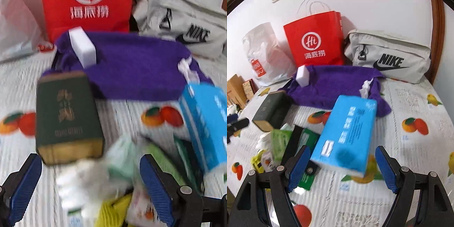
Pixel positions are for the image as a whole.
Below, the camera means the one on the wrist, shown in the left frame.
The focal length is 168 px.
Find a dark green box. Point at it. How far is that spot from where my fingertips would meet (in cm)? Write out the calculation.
Where the fingertips would meet: pixel (90, 156), depth ≈ 13.1 cm
Dark green box: pixel (66, 117), depth ≈ 19.7 cm
Ahead = object depth - fingertip depth = 19.7 - 13.1 = 6.6 cm
Right of the fingertips ≈ -2.9 cm
Down from the fingertips ≈ -2.9 cm
Straight-line distance = √(ahead² + right² + down²) = √(6.6² + (-2.9)² + (-2.9)²) = 7.8 cm
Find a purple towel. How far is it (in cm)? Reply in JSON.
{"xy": [134, 65], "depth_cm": 36.7}
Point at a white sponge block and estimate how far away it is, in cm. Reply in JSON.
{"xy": [82, 47], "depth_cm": 31.3}
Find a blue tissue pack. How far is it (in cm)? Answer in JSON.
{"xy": [213, 125], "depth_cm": 19.7}
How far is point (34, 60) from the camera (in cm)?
37.9
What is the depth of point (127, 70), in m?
0.353
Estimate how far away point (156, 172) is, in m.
0.088
